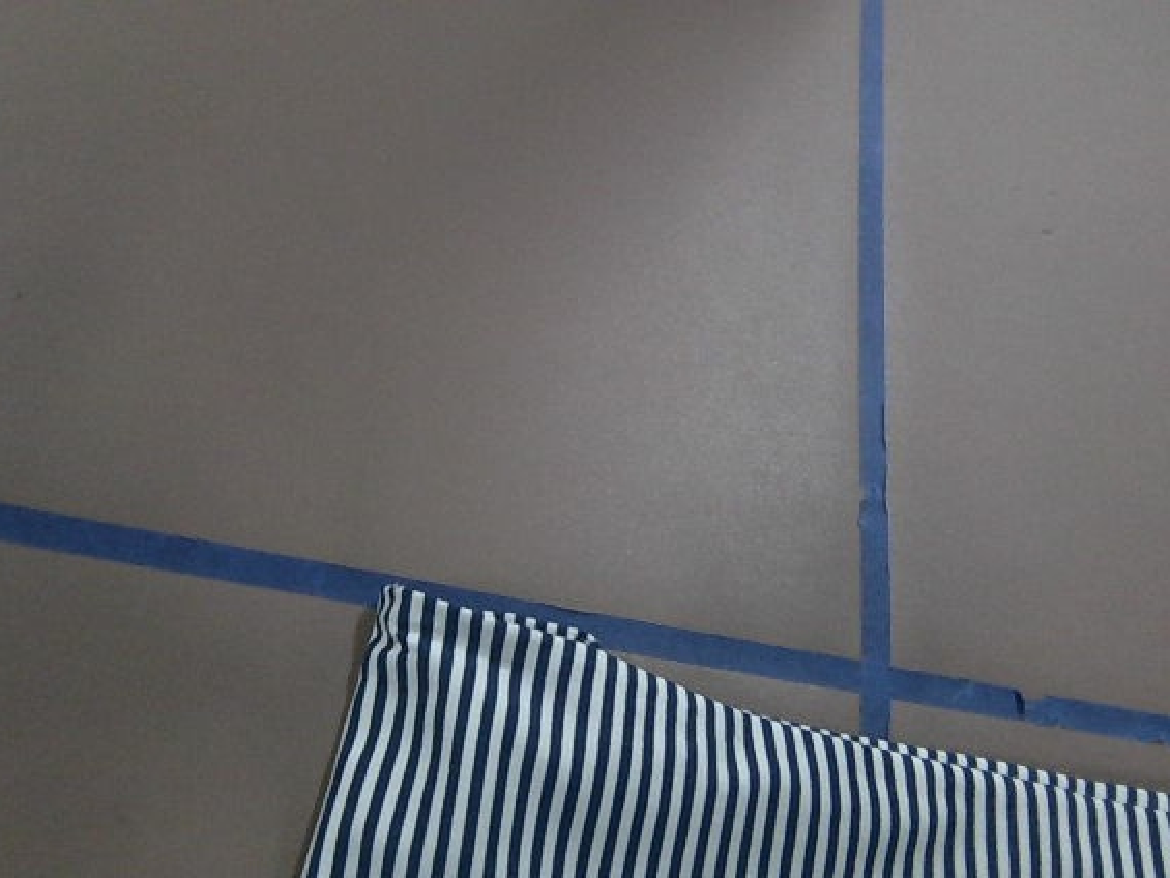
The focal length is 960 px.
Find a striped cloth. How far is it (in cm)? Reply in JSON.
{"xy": [524, 777], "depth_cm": 25.4}
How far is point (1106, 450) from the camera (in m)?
0.337
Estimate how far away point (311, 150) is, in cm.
31.2
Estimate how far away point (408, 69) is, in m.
0.332
